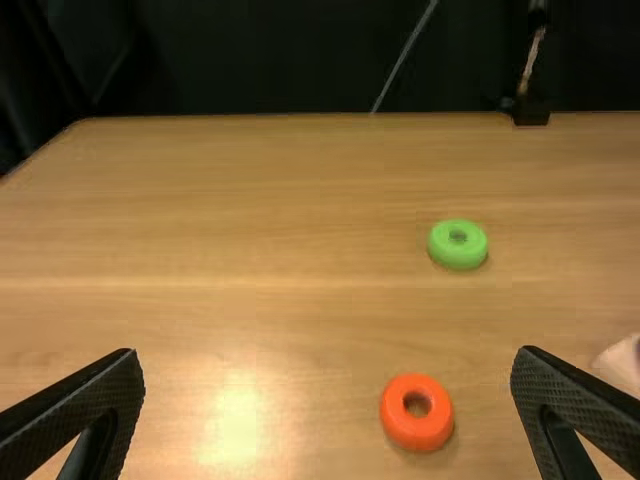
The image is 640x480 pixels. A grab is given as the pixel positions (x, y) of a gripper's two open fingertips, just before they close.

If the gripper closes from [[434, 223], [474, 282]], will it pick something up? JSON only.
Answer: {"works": true}

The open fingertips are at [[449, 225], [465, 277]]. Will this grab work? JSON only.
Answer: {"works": true}

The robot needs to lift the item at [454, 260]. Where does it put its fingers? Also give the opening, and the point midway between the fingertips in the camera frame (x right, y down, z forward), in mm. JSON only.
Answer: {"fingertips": [[415, 240], [498, 260]], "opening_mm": 72, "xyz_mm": [118, 10, 349]}

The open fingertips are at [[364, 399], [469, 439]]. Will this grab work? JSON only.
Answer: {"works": true}

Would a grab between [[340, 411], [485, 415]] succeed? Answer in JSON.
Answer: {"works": true}

